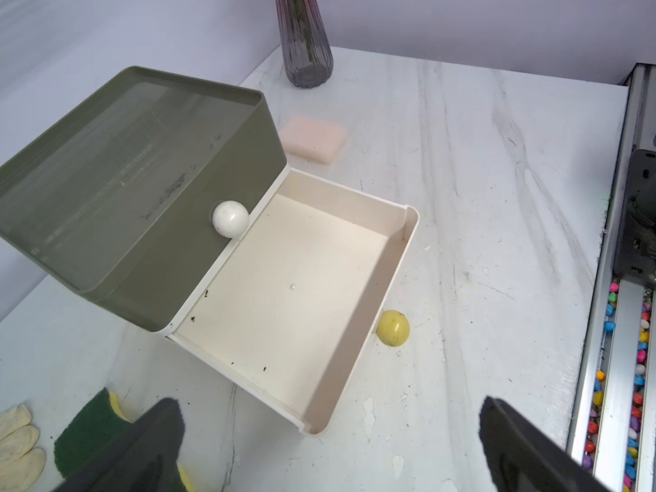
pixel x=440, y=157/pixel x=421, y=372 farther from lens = Pixel x=440, y=157.
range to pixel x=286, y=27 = 57.3 centimeters.
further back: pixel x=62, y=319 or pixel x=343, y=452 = Pixel x=62, y=319.
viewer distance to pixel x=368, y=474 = 29.9 centimeters.
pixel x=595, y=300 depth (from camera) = 34.1 centimeters.
